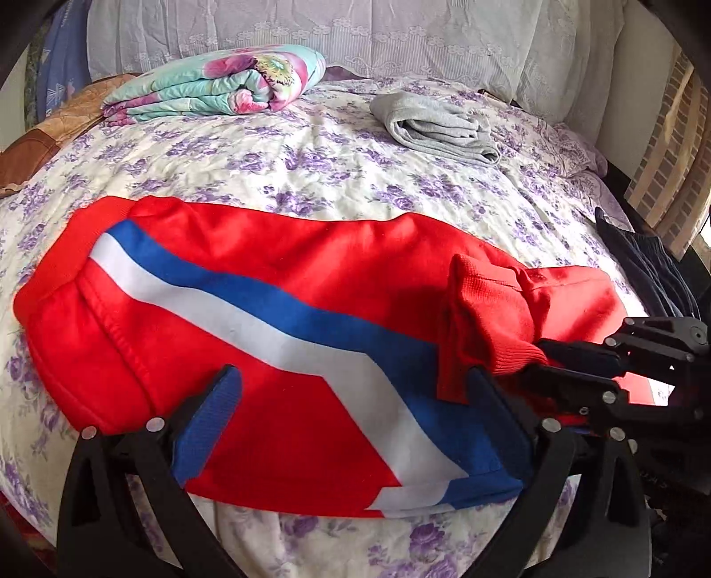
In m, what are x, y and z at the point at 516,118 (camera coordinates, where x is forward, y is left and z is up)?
(0.593, -0.493, 0.521)

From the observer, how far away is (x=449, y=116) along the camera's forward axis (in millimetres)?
362

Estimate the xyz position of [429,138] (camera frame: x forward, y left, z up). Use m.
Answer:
(0.387, -0.124, 0.251)

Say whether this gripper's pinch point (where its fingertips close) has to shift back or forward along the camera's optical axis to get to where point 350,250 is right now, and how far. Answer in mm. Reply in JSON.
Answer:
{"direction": "forward", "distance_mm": 40}

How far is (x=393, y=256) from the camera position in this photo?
6.87 inches

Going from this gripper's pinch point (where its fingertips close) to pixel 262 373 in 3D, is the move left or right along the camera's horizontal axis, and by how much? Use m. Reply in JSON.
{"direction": "left", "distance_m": 0.040}

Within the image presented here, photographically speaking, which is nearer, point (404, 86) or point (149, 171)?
point (149, 171)

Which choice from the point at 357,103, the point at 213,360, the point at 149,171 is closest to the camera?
the point at 213,360

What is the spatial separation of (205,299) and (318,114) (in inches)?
16.72

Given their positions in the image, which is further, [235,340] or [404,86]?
[404,86]

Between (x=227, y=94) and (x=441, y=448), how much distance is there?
0.531m

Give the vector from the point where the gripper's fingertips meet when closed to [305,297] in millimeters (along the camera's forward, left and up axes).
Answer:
(13, 25, 32)

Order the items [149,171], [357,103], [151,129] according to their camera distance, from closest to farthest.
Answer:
1. [149,171]
2. [151,129]
3. [357,103]

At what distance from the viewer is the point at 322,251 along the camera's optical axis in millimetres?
162

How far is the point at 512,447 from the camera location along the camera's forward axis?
2.58 inches

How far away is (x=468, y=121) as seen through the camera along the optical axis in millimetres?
394

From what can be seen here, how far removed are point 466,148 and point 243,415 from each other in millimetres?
482

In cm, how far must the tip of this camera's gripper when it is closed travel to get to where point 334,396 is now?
2.1

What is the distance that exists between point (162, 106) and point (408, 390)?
583mm

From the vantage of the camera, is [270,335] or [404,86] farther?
[404,86]

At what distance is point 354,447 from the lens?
0.101m

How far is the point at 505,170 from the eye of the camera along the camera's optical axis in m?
0.442

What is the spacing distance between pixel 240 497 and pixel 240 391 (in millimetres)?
46

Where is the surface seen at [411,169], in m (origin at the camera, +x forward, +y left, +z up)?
(0.321, -0.075, 0.157)

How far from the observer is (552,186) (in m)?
0.481

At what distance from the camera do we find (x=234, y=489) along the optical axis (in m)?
0.078

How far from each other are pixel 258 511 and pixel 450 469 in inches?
3.37
